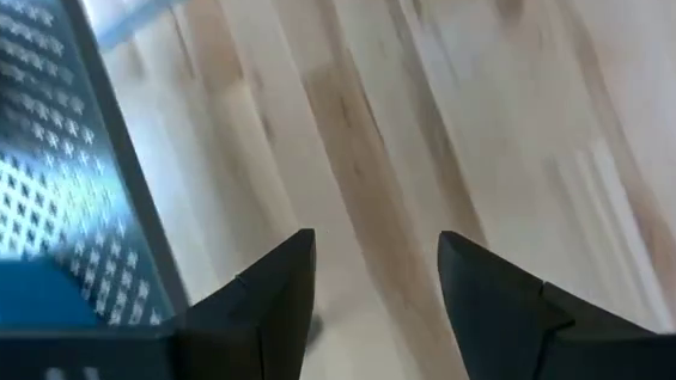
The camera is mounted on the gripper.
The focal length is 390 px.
### Let me know the depth of the surface at <336, 184>. I need it in m. Return JSON.
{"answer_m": 0.294}

### Tell me how far into the scene the surface at <628, 261> sits, measured from the camera. I need it in m. Return JSON.
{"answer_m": 0.235}

### Which is farther from the spot the photo was taken from, the surface at <616, 99> or the surface at <360, 333>? Return JSON.
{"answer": "surface at <360, 333>"}

### For this image, determine the depth of the surface at <66, 220>. I need it in m. Return JSON.
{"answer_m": 0.199}

### Which has the larger depth value, the surface at <237, 256> or the surface at <670, 319>? Return JSON.
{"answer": "surface at <237, 256>"}

### The surface at <628, 261> is how far from the surface at <336, 184>, in m? Return JSON.
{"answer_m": 0.198}

### For the log: distance between the surface at <237, 256> and the surface at <616, 99>, in m? Return JSON.
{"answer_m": 0.296}

